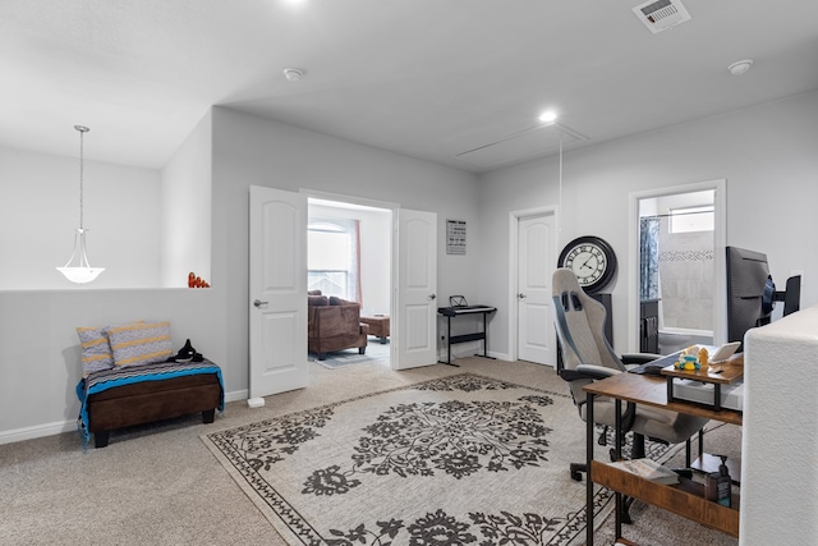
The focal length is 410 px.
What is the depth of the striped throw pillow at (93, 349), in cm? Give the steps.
Edge pixels: (79, 327), (86, 377)
Real span ≈ 38.5 cm
Apparent span = √((86 − 79)² + (377 − 327)²) = 50 px
Distance = focal length × real span / apparent span = 410 × 38.5 / 50 = 315.7 cm
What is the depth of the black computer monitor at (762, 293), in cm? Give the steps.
Edge pixels: (742, 248), (742, 345)
Real span ≈ 36.3 cm
Apparent span = 345 − 248 = 97 px
Distance = focal length × real span / apparent span = 410 × 36.3 / 97 = 153.4 cm
